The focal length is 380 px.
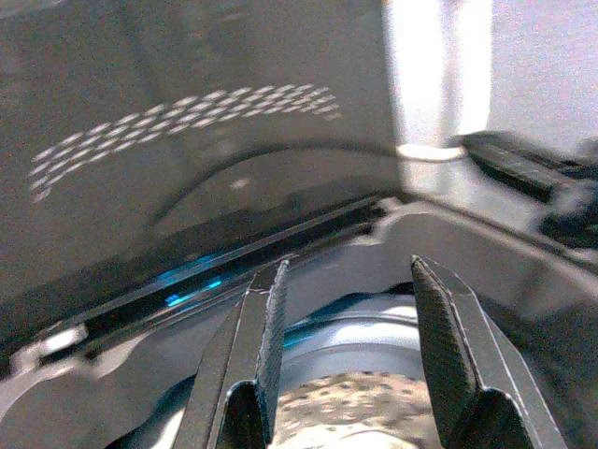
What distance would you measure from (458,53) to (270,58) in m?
0.449

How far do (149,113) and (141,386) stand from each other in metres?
0.218

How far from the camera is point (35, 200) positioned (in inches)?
10.20

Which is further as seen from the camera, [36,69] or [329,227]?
[329,227]

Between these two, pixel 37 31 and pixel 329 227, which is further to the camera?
pixel 329 227

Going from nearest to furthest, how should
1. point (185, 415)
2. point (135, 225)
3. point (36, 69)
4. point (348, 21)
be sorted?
point (185, 415)
point (36, 69)
point (135, 225)
point (348, 21)

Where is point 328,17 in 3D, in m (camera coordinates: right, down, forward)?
(0.027, -0.183, 0.342)

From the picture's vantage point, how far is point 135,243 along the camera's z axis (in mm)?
305

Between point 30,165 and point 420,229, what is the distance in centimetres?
35.1

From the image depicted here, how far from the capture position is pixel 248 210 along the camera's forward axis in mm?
349

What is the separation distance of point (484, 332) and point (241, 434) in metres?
0.052

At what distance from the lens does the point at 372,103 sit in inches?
15.04

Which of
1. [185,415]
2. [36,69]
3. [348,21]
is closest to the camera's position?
[185,415]

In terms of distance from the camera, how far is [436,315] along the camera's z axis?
0.087 metres

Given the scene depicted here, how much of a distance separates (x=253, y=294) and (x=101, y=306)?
27.0cm

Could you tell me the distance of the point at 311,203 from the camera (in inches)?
15.13

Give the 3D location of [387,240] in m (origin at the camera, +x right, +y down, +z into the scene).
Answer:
(0.095, 0.023, 0.406)

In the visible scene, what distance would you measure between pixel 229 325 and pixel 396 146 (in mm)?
371

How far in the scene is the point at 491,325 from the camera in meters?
0.076

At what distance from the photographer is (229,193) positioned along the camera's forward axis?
33.4 cm

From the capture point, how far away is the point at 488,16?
2.126 ft

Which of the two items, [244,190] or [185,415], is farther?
[244,190]

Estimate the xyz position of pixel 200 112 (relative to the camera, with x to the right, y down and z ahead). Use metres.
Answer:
(-0.078, -0.085, 0.300)
